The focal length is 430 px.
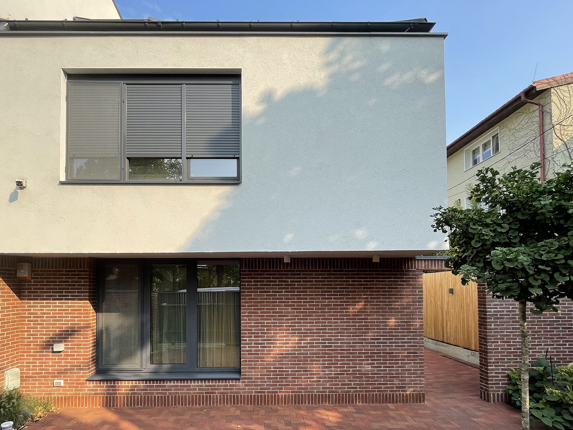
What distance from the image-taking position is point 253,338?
722cm

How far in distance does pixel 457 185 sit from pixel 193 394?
51.6 feet

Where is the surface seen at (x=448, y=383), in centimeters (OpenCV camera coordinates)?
(322, 336, 883)

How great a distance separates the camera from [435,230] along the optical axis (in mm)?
5234

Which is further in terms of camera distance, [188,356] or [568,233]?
[188,356]

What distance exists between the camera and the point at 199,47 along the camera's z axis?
20.3 feet

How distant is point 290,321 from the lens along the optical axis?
7.31 m

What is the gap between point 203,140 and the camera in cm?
621

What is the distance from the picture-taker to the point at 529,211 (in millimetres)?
4477

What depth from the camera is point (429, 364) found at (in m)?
10.7

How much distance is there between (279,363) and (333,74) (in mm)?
4691

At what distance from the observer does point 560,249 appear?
421 centimetres

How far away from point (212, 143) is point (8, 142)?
2893 millimetres

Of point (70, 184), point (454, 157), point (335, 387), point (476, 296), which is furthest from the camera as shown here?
point (454, 157)

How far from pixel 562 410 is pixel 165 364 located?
6080mm

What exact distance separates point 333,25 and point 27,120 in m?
4.60

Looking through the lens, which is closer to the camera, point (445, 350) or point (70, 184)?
point (70, 184)

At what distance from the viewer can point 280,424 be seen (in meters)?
6.29

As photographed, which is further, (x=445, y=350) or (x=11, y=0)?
(x=445, y=350)

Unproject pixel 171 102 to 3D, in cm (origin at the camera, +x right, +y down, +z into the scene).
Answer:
(-173, -168, 628)

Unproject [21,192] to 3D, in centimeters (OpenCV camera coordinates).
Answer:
(-374, -31, 577)

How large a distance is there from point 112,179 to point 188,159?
1136mm

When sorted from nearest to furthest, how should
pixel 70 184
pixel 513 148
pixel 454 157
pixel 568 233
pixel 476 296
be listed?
1. pixel 568 233
2. pixel 70 184
3. pixel 476 296
4. pixel 513 148
5. pixel 454 157
